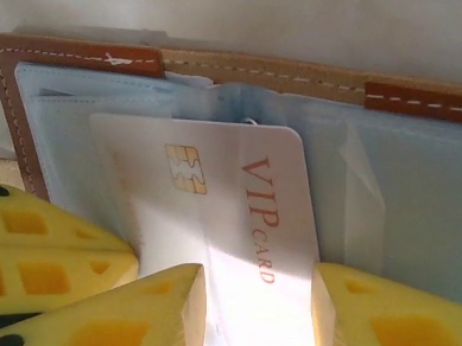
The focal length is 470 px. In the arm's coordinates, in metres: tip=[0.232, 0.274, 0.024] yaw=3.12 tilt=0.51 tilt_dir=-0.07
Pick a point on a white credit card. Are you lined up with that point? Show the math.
White credit card: pixel (233, 187)
Spot straight below the gripper: (273, 266)
Error right in the picture ≈ -0.009 m
Error up in the picture ≈ 0.017 m
Picture right, in the arm's axes = (cos(yaw), sin(yaw)) = (cos(3.12), sin(3.12)) = (-1.000, 0.022)
Picture up, in the arm's axes = (-sin(yaw), cos(yaw)) = (-0.022, -1.000)
Move = error right × picture right + error up × picture up = -0.009 × (-1.000, 0.022) + 0.017 × (-0.022, -1.000) = (0.009, -0.017) m
Goal = tip + move = (0.232, 0.274) + (0.009, -0.017) = (0.241, 0.257) m
Length of the move = √(0.009² + (-0.017)²) = 0.019 m
Lined up (within 0.02 m)? 0.019 < 0.02, so yes
